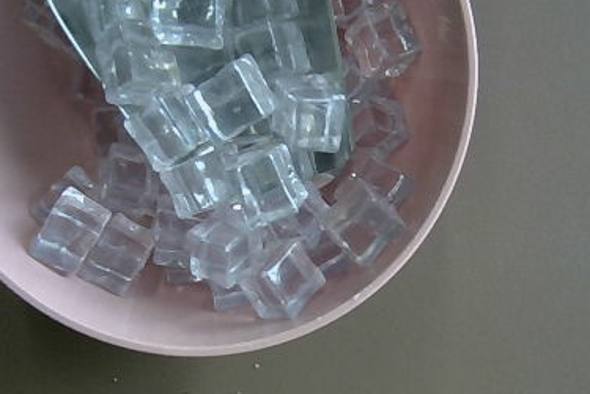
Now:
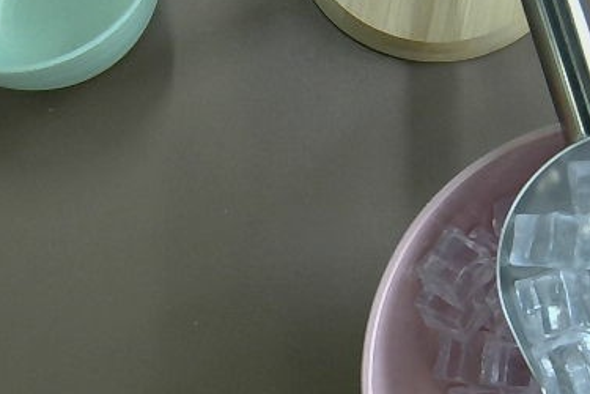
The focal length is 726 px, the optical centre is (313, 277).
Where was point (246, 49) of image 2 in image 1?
out of view
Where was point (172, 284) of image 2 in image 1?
out of view
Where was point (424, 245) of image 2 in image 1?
out of view
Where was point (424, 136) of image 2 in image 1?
out of view
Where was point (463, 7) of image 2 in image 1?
out of view
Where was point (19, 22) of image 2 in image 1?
out of view
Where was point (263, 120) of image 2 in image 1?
out of view
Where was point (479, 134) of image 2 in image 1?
out of view
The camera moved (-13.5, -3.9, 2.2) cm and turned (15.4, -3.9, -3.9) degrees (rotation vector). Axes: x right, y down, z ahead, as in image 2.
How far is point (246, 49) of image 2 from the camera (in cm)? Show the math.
Same point in image 1: out of view, so can't triangulate
Estimated depth ~ 38.5 cm
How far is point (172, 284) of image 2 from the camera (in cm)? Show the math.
Same point in image 1: out of view, so can't triangulate
Estimated depth ~ 35.7 cm
